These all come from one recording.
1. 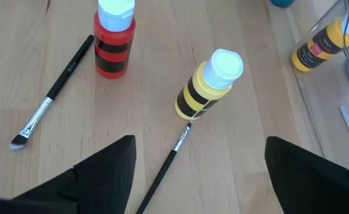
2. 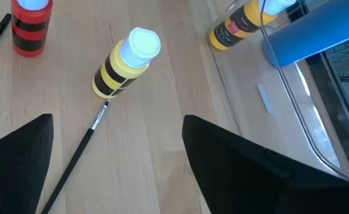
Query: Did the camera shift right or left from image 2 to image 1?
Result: Left.
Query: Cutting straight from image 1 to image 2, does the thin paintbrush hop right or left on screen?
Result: Left.
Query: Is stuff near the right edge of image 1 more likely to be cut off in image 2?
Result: No.
